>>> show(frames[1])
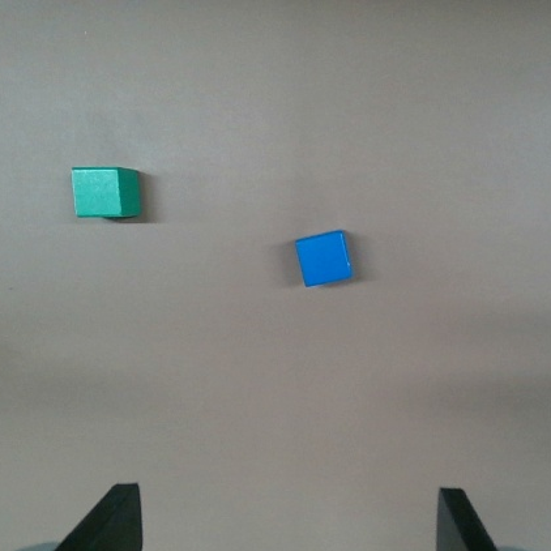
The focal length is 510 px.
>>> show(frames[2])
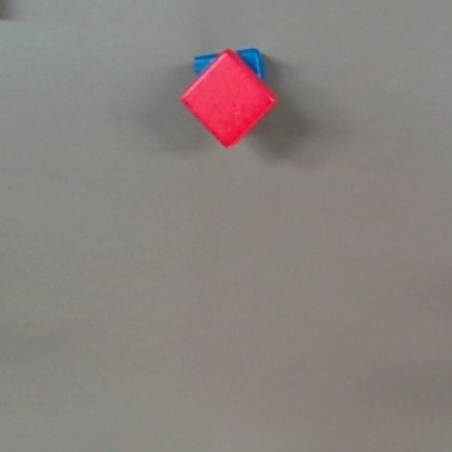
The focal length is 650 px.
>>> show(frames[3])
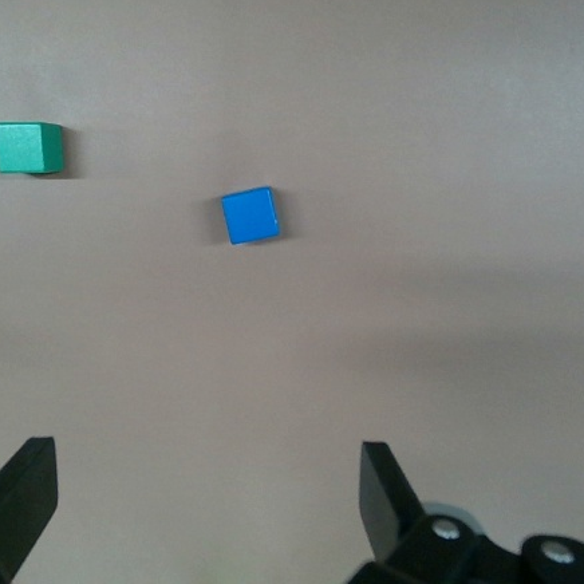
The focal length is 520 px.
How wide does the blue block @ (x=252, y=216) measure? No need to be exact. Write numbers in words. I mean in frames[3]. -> Two inches.
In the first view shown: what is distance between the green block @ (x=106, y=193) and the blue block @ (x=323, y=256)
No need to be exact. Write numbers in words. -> Nine inches.
